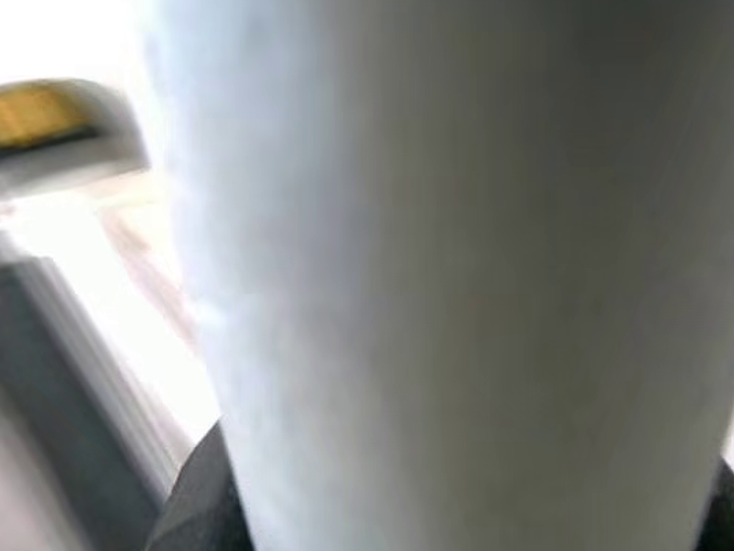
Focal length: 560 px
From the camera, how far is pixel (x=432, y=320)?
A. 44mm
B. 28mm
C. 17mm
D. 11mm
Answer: A
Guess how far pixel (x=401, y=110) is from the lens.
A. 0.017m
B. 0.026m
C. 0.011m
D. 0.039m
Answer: D
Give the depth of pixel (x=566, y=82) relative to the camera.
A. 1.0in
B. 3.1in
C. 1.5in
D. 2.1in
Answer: C
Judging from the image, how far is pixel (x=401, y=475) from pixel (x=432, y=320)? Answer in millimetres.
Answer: 16mm
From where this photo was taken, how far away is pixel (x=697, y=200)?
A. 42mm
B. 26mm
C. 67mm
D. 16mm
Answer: A
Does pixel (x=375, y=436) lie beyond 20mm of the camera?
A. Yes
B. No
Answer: A
